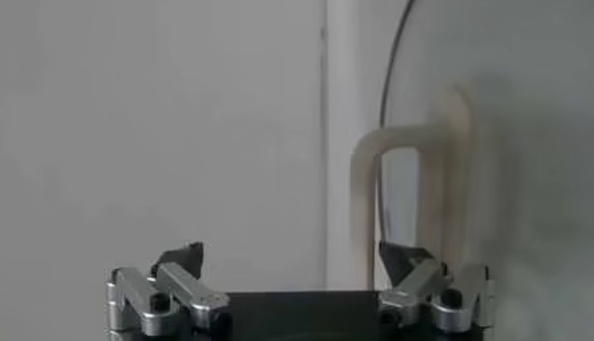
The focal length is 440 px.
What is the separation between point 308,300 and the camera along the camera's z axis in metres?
0.175

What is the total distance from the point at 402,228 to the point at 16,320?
0.517 m

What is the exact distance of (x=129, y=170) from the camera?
52.0 cm

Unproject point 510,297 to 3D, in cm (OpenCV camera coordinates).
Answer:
(9.4, 5.6, 20.3)

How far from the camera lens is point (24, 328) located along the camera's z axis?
55.7cm

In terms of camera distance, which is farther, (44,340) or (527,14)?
(44,340)

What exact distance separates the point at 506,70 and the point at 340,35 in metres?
0.275

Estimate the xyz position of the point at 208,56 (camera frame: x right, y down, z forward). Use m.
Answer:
(-0.104, -0.132, 0.498)

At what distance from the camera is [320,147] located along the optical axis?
544 millimetres

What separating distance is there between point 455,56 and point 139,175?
1.333 feet

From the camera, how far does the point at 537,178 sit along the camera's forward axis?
18.1cm

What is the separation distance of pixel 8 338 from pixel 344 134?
1.664ft

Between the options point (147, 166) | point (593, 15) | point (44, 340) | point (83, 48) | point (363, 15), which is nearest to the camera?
point (593, 15)

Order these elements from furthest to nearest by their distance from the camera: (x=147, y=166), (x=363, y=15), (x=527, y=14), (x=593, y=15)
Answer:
1. (x=147, y=166)
2. (x=363, y=15)
3. (x=527, y=14)
4. (x=593, y=15)

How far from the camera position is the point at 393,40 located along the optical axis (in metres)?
0.294

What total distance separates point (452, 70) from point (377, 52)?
0.123 meters

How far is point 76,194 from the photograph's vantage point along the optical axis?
20.41 inches

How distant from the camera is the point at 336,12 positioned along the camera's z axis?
1.486 feet

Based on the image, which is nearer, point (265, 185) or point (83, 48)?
point (83, 48)

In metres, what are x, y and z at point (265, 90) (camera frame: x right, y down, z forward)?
(-0.038, -0.096, 0.518)

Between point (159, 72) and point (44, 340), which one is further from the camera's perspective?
point (44, 340)

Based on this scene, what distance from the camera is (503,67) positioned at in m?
0.195

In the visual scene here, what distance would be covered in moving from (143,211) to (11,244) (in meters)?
0.168
